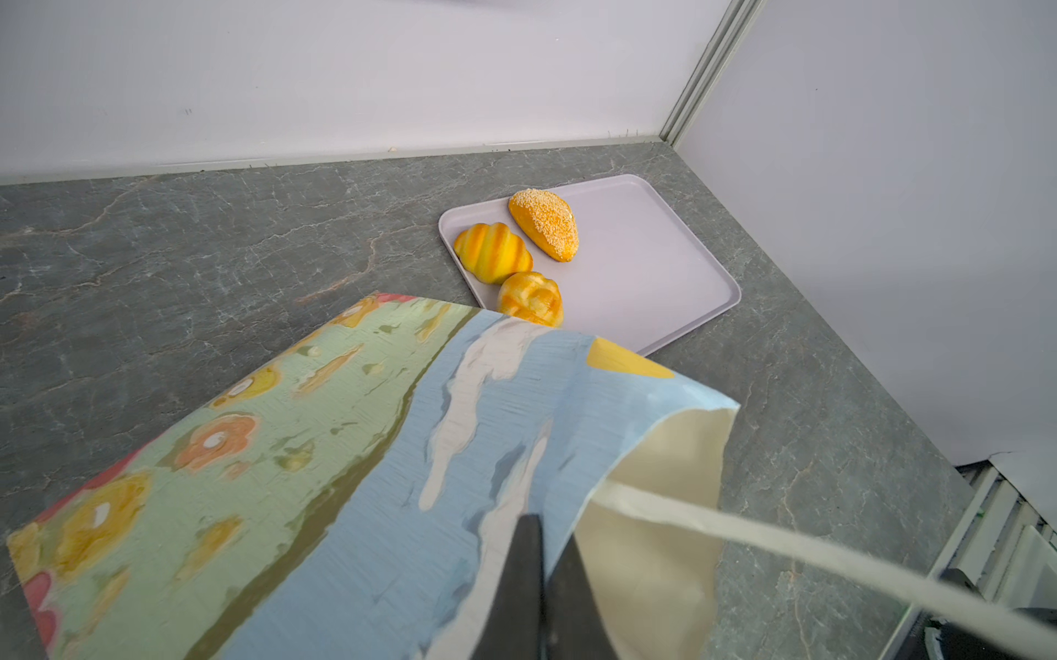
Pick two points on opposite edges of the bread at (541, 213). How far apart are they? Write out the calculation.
Actual span ≈ 10.4 cm
Edges: (519, 191), (577, 250)
Apparent span = √((577 − 519)² + (250 − 191)²) = 83 px
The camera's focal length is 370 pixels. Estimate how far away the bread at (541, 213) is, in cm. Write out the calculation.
Depth = focal length × actual span / apparent span = 370 × 10.4 / 83 = 46.4 cm
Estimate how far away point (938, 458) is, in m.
0.507
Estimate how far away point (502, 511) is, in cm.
12.6
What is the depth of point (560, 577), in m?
0.071
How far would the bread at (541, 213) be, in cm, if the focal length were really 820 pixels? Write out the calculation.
Depth = focal length × actual span / apparent span = 820 × 10.4 / 83 = 102.7 cm
